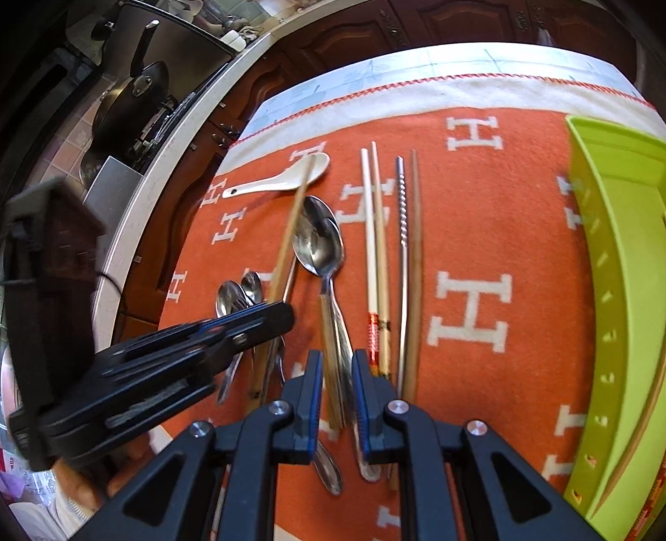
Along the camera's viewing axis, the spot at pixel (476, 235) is 0.145 m out.
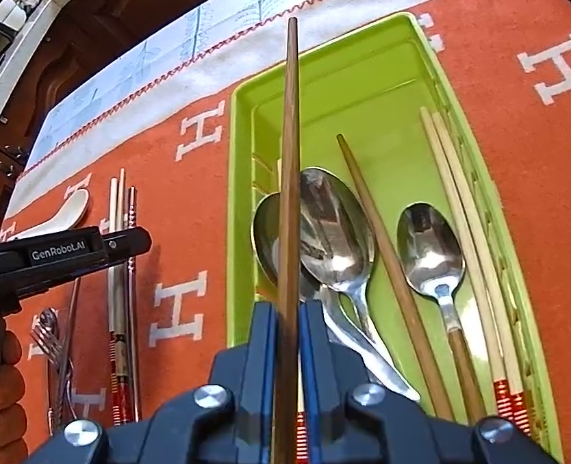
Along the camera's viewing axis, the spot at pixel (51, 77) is 0.725 m out.
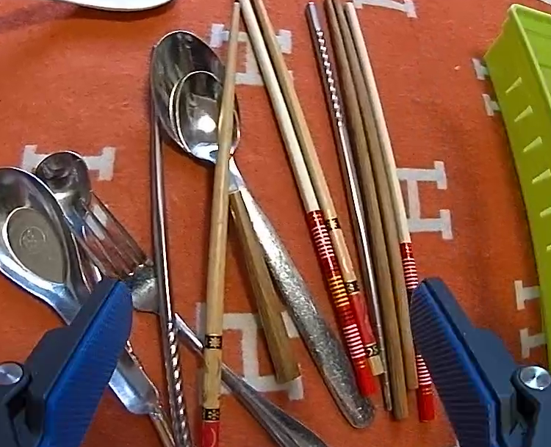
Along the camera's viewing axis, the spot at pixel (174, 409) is 0.170 m out.
